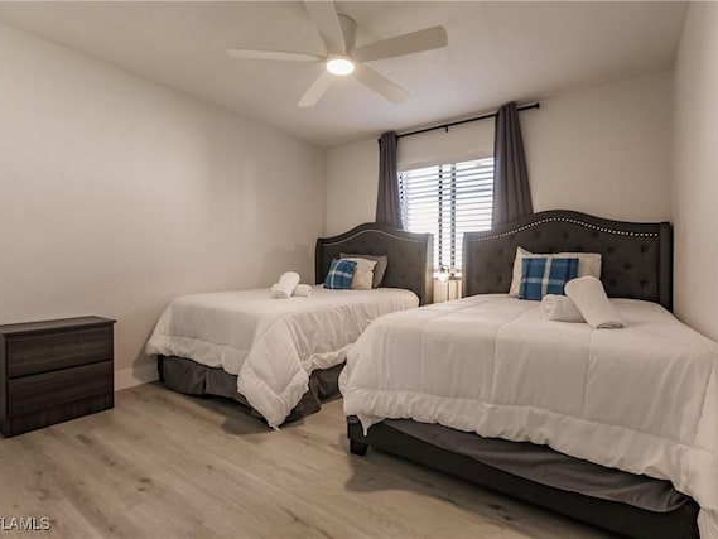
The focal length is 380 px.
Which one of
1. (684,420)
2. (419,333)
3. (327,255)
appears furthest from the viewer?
(327,255)

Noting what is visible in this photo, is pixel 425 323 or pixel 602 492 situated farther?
pixel 425 323

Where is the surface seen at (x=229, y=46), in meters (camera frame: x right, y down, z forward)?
(-0.90, -1.56, 2.69)

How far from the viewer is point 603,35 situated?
2461 mm

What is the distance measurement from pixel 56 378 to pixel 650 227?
426cm

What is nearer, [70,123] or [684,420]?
[684,420]

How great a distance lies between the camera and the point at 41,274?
266cm

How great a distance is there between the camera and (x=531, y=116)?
11.5 ft

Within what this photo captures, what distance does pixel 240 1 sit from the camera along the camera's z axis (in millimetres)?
2209

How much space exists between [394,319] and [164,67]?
8.92 feet

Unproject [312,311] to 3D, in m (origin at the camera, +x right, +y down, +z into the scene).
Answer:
(-0.33, 0.30, 2.72)

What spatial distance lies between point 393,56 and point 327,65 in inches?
18.0

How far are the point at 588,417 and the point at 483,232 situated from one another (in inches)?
95.3

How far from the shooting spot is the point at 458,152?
3929 mm

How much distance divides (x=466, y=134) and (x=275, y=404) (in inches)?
123

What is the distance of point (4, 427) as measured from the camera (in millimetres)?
2265

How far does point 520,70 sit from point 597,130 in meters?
0.89

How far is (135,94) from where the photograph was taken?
3.16 meters

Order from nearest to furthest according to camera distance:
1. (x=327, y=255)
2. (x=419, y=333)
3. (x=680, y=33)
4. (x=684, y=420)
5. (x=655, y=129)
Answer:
(x=684, y=420)
(x=419, y=333)
(x=680, y=33)
(x=655, y=129)
(x=327, y=255)

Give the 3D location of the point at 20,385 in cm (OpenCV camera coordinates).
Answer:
(-199, 68, 230)

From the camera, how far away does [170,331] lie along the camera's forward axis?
3122 mm

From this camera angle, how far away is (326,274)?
4682 millimetres

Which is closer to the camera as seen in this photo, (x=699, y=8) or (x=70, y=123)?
(x=699, y=8)
